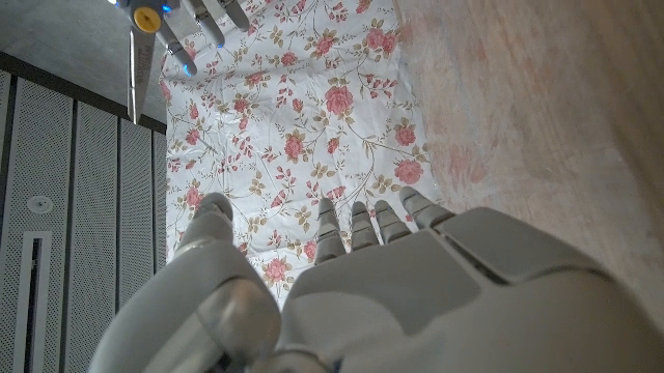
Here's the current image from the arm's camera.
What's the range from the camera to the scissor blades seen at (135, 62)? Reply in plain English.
The depth of the scissor blades seen at (135, 62) is 19.3 centimetres.

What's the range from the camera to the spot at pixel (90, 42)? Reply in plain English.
The depth of the spot at pixel (90, 42) is 103.1 centimetres.

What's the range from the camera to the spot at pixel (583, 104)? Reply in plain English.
The depth of the spot at pixel (583, 104) is 13.2 centimetres.

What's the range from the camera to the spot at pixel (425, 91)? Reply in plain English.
The depth of the spot at pixel (425, 91) is 47.9 centimetres.

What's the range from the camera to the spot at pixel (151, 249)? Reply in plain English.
The depth of the spot at pixel (151, 249) is 138.6 centimetres.

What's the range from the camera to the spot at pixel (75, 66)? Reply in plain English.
The depth of the spot at pixel (75, 66) is 113.0 centimetres.

